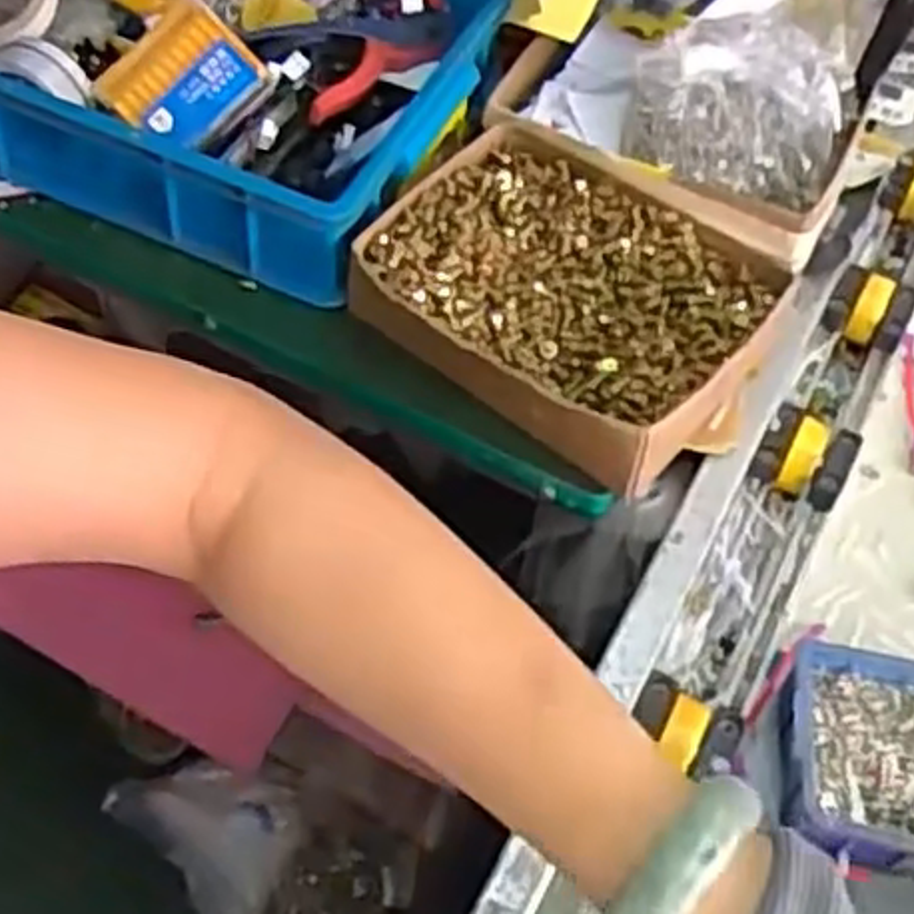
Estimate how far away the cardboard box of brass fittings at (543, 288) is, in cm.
71.5
